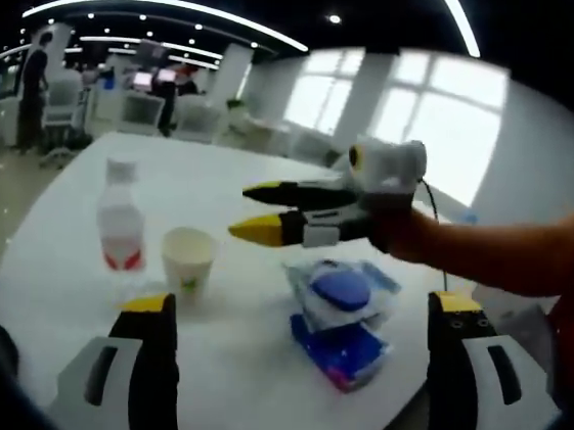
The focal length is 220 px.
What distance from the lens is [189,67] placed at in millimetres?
4384

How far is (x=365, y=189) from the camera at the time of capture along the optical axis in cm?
19.6

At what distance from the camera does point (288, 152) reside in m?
2.749

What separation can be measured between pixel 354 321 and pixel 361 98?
11.335 ft

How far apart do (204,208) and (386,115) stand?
9.757ft

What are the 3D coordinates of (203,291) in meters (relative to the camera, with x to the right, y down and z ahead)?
(-0.111, 0.101, 0.259)

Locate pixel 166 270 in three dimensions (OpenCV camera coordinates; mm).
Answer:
(-140, 65, 218)

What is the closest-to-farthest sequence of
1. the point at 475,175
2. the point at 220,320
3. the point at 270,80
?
1. the point at 220,320
2. the point at 475,175
3. the point at 270,80

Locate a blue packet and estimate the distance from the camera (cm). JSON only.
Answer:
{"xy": [338, 354], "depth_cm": 22.6}

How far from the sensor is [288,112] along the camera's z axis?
4401 millimetres

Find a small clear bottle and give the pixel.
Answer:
[118, 231]

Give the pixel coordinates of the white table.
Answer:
(230,393)

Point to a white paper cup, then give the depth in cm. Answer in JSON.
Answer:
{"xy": [187, 261], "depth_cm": 21.4}

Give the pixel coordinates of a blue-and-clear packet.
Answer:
(340, 290)

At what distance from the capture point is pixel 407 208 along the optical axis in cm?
20.6

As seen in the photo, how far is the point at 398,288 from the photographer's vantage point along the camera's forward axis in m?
0.332

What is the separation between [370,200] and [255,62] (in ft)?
24.118

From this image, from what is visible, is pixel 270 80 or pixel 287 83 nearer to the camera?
pixel 287 83

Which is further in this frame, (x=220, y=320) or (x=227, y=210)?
(x=227, y=210)

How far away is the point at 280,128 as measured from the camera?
3.310 m

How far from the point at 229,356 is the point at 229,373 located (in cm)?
2.2

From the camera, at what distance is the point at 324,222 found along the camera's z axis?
0.187m
